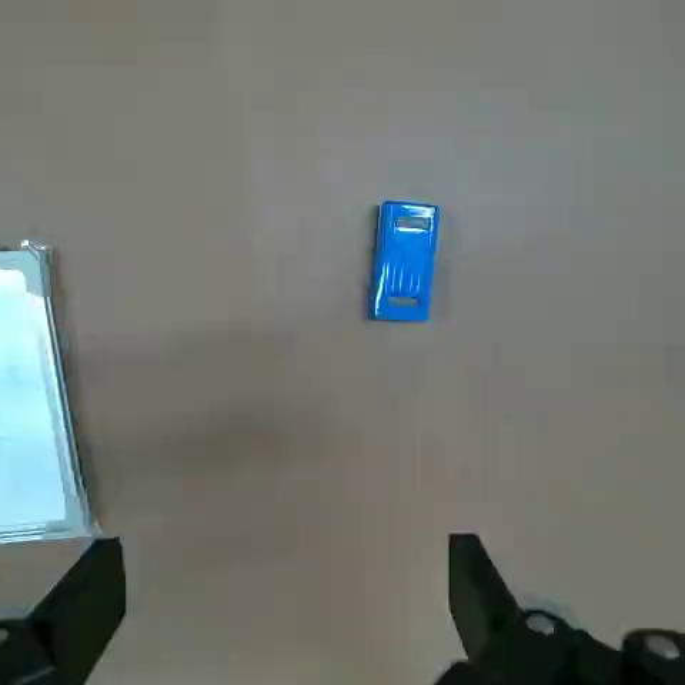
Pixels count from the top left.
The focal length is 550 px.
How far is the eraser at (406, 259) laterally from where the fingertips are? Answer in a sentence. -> Measured sideways from the fingers, the position of the eraser at (406, 259) is 85 mm to the right.
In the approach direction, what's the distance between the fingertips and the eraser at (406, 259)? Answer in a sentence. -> The eraser at (406, 259) lies ahead of the gripper tips, along the gripper axis, by 367 mm.
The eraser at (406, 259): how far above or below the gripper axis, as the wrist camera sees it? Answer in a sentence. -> Looking through the wrist camera, the vertical separation between the gripper's forward line and the eraser at (406, 259) is 92 mm up.
